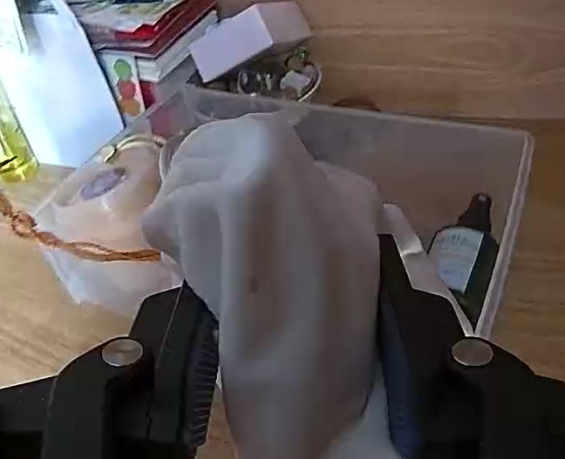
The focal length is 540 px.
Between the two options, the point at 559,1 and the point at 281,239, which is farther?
the point at 559,1

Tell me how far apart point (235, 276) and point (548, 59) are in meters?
0.382

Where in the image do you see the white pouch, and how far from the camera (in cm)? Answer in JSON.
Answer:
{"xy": [300, 289], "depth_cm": 8.4}

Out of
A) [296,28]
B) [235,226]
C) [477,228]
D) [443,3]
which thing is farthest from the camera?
[296,28]

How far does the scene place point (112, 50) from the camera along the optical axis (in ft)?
1.232

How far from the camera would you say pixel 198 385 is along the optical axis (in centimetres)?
8.0

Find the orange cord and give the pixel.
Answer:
(64, 241)

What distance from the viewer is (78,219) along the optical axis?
0.268m

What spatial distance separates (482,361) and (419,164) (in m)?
0.264

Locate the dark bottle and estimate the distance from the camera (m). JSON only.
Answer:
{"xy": [466, 250], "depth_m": 0.270}

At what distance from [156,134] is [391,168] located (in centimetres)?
16.6

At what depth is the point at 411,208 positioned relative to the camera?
1.164 feet

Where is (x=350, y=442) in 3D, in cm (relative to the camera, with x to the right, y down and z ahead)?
(1.1, 3.6, 8.4)

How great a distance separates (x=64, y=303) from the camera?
34.7cm

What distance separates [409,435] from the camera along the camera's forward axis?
0.069 m

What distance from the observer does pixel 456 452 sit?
67mm

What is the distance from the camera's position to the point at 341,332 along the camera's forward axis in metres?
0.086

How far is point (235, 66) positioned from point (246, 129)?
30.8 cm

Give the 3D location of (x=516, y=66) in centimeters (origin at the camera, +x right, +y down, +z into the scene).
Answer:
(18.6, -12.3, 38.2)

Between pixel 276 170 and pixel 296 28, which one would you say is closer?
pixel 276 170
